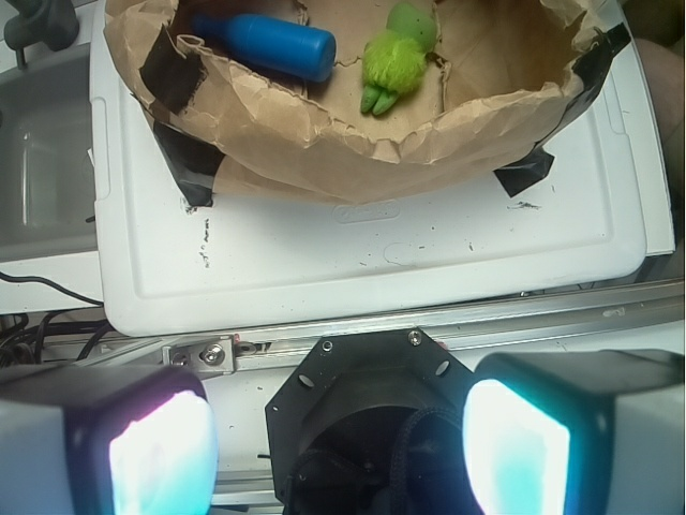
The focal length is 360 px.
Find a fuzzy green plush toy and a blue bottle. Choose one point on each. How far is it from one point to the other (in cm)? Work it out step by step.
Fuzzy green plush toy: at (393, 59), depth: about 23.5 cm
Blue bottle: at (258, 40), depth: about 23.7 cm
Difference across the image: about 9.4 cm
Depth difference = 23.7 - 23.5 = 0.2 cm
Distance = sqrt(difference across the image^2 + depth difference^2) = sqrt(9.4^2 + 0.2^2) = 9.4 cm
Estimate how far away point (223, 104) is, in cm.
14.9
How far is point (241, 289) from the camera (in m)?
0.26
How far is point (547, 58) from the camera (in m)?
0.20
